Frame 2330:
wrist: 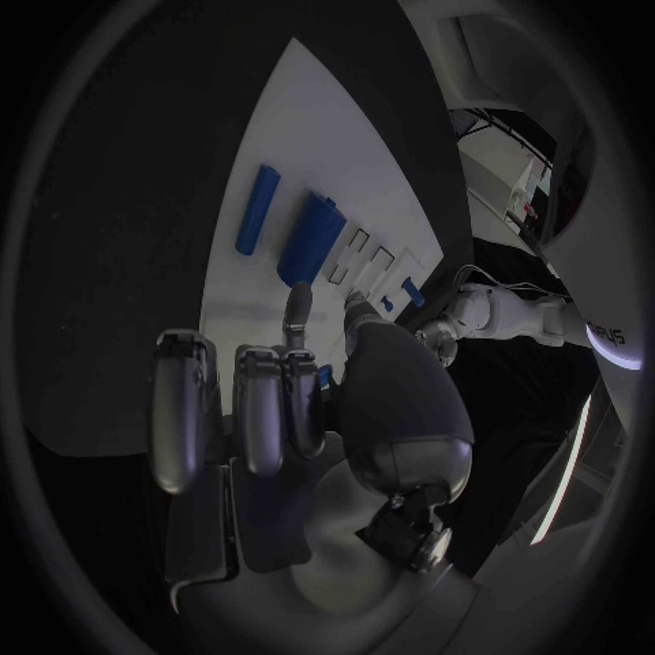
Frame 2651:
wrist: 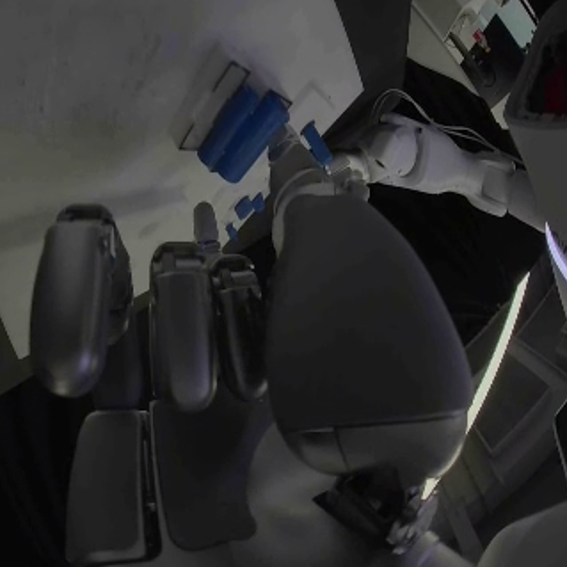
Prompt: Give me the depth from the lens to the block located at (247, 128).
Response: Depth: 13 cm.

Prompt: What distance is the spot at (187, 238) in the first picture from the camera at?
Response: About 10 cm.

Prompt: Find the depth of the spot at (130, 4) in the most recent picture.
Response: The spot at (130, 4) in the most recent picture sits about 5 cm away.

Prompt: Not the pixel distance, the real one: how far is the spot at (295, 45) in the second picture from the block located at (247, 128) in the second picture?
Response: Just about 6 cm.

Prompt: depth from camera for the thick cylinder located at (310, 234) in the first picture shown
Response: Approximately 12 cm.

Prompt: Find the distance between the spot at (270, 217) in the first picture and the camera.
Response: The camera is 12 cm from the spot at (270, 217) in the first picture.

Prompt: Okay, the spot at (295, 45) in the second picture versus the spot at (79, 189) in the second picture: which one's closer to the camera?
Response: The spot at (79, 189) in the second picture is closer.

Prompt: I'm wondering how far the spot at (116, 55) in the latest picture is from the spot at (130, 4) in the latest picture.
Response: Somewhere around 2 cm.

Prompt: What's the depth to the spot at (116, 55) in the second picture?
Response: Depth: 6 cm.

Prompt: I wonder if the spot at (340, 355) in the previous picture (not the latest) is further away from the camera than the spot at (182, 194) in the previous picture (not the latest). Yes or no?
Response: yes

